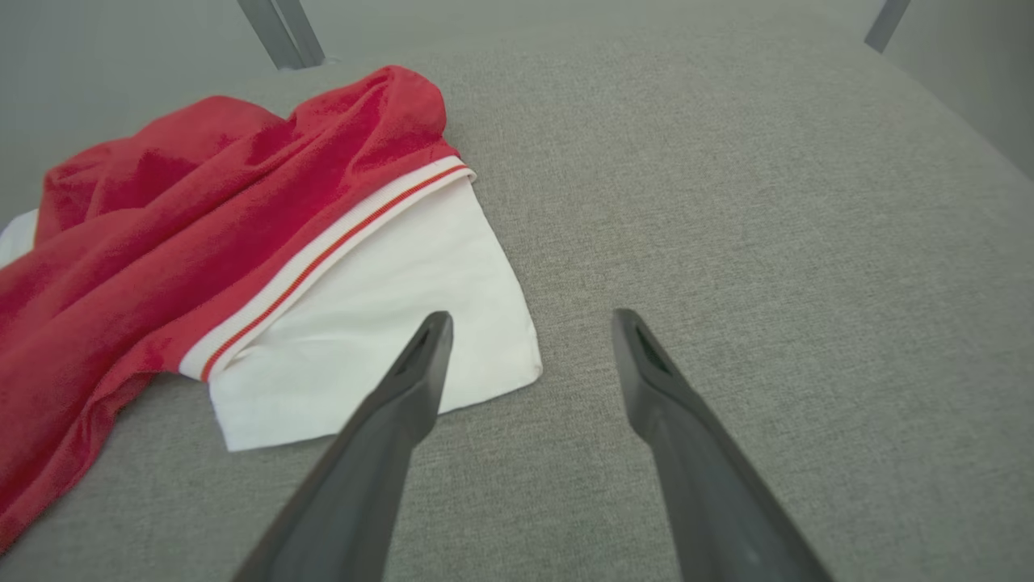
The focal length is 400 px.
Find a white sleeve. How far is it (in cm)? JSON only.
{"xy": [372, 324], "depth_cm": 17.0}
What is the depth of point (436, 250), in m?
0.191
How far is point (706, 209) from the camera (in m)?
0.205
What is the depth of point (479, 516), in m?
0.144
